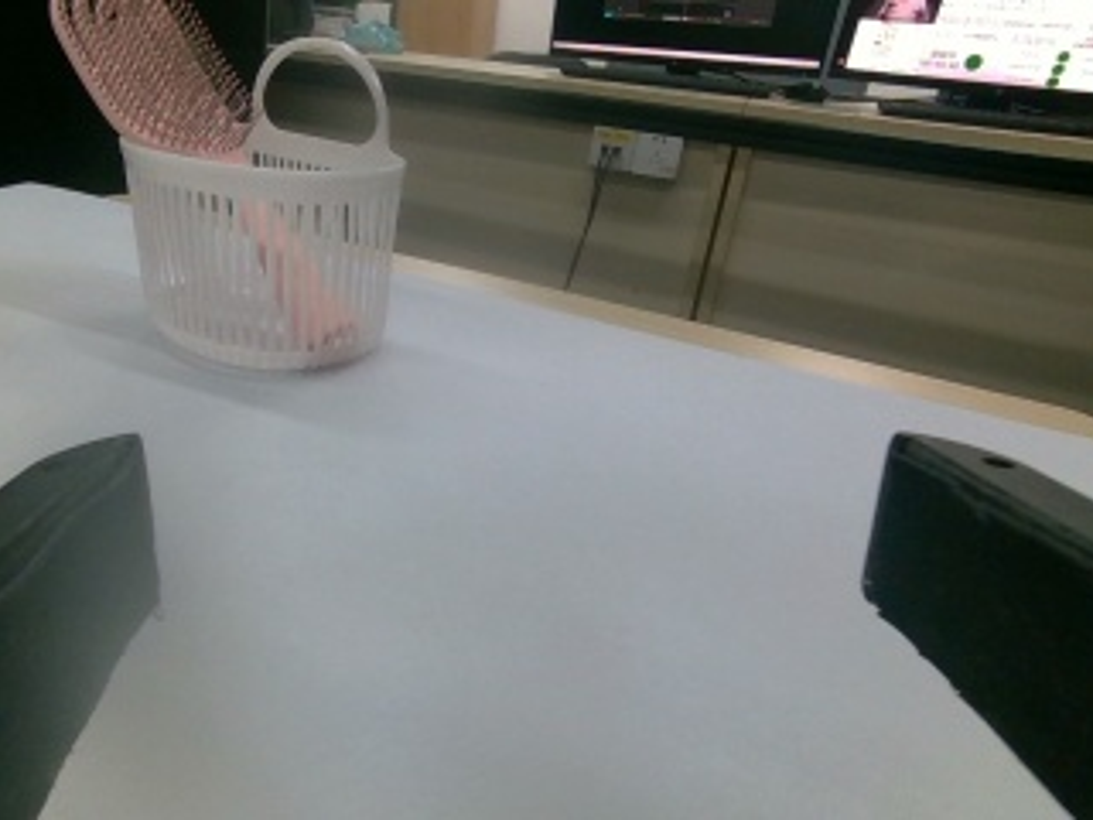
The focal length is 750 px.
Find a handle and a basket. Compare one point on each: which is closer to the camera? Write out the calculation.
Handle: at (309, 42), depth: about 35.9 cm
Basket: at (261, 223), depth: about 30.7 cm
Depths: 30.7 < 35.9
Closer: basket
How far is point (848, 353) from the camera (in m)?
1.430
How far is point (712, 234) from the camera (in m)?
1.443
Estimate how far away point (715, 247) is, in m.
1.451
